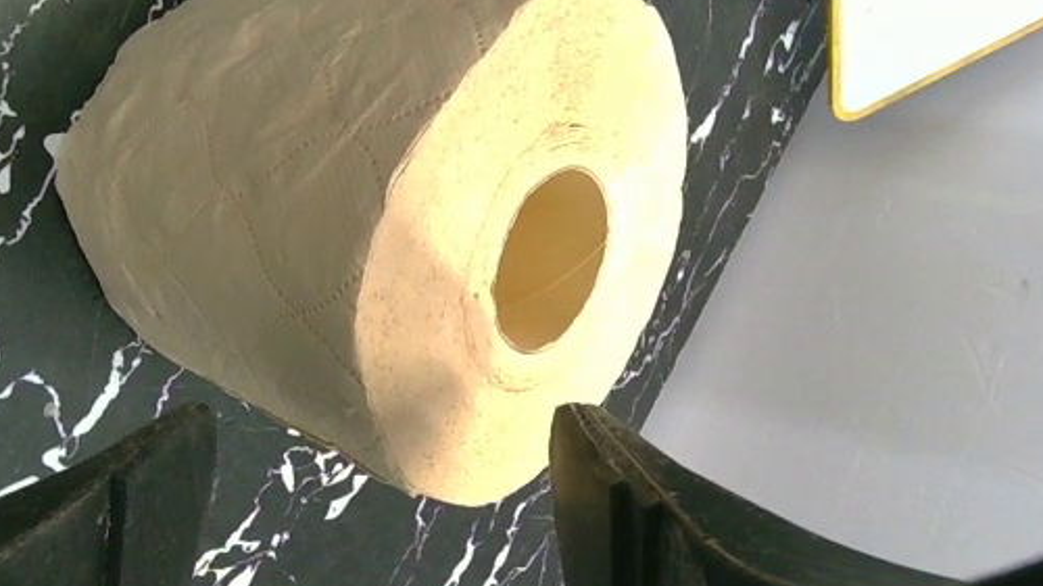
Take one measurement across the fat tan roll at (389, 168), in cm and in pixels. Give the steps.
Real span ≈ 14.2 cm
Edges: (144, 28), (648, 316)
Span in the image = √((648 - 144)² + (316 - 28)²) = 580 px
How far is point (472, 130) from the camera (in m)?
0.140
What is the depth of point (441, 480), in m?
0.164
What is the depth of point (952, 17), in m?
0.499
